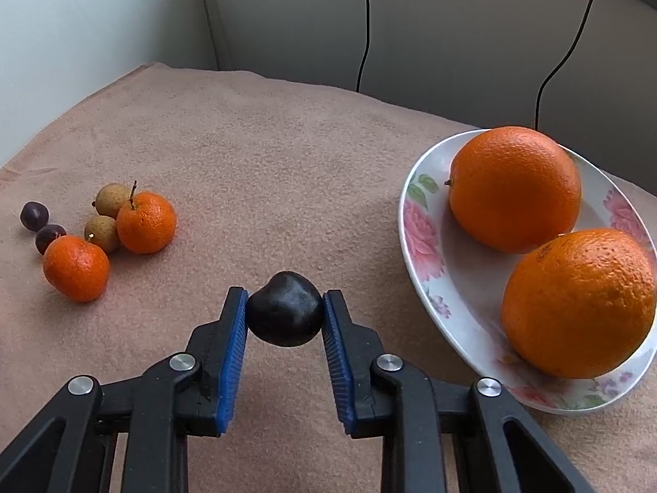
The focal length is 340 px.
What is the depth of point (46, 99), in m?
0.302
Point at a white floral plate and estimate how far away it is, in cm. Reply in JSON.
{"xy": [459, 277], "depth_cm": 14.4}
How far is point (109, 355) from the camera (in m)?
0.145
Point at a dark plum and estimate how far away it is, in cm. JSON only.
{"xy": [49, 232], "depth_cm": 19.0}
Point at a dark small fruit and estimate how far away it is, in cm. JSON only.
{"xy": [286, 313], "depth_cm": 10.9}
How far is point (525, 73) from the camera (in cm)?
28.4
